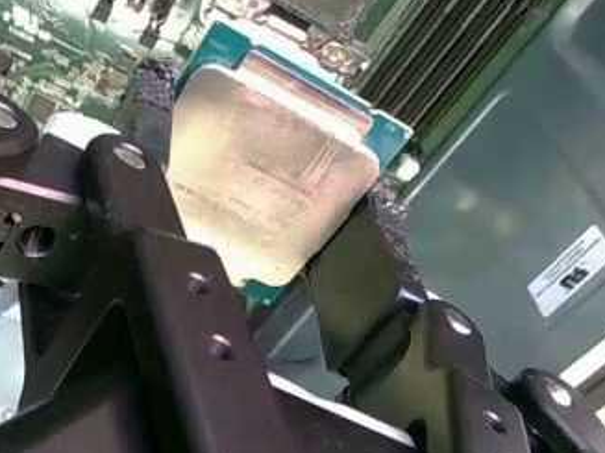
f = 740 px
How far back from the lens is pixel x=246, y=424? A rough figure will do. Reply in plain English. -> Somewhere near 7cm.
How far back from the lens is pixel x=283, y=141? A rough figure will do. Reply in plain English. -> Somewhere near 14cm.
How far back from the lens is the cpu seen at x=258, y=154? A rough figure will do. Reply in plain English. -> Somewhere near 14cm.
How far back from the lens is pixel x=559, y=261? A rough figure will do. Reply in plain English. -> Somewhere near 25cm.
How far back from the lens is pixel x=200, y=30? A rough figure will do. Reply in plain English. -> Somewhere near 30cm.
